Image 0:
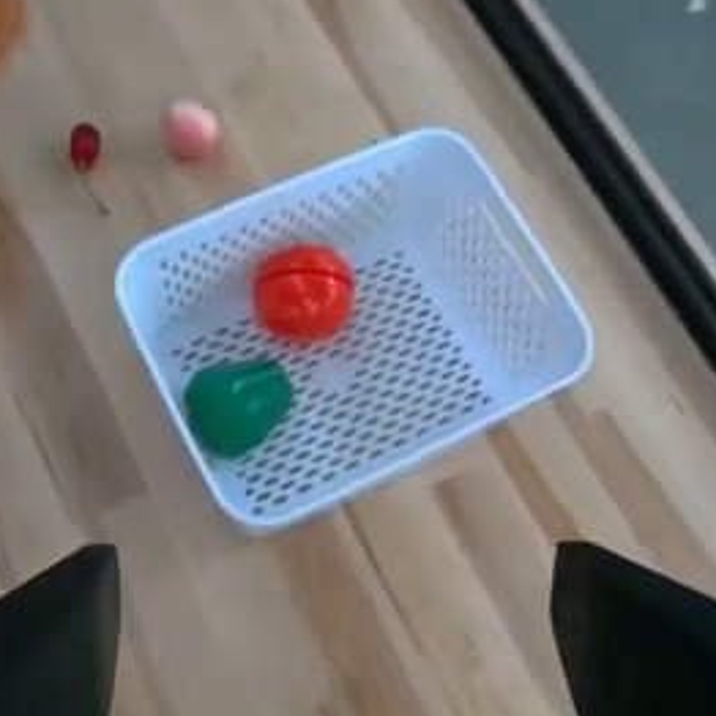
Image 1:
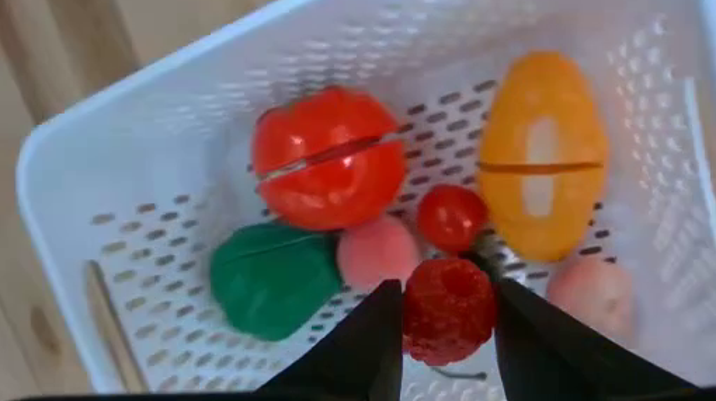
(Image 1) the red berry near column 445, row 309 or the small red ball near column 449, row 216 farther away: small red ball
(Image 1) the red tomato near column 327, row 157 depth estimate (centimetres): 15.0
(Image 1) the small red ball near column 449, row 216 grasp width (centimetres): 2.4
